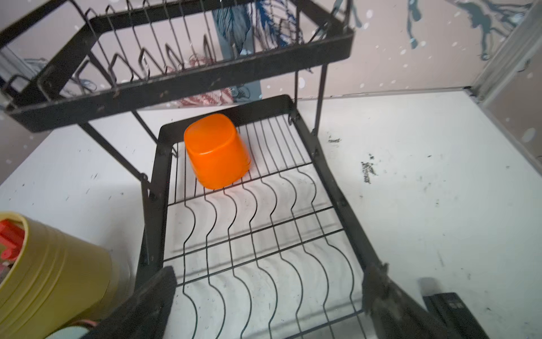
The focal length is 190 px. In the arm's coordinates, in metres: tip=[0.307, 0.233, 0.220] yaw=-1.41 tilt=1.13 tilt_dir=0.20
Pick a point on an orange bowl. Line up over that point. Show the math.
Orange bowl: pixel (216, 153)
Where the gripper would land: (283, 307)
Offset right in the picture: about -0.089 m
Offset up in the picture: about 0.182 m
Picture right, in the arm's axes = (cos(yaw), sin(yaw)) = (cos(-1.41), sin(-1.41)) = (0.160, -0.987)
Picture up, in the arm's axes = (-sin(yaw), cos(yaw)) = (0.987, 0.160)
Move = offset right * picture right + offset up * picture up = -0.089 * (0.160, -0.987) + 0.182 * (0.987, 0.160) = (0.165, 0.117) m
Target = tip + move = (0.307, 0.233) + (0.165, 0.117) = (0.472, 0.350) m
Distance to move = sqrt(0.165^2 + 0.117^2) = 0.202 m
Lined up to begin with (within 0.02 m)? 0.202 >= 0.02, so no
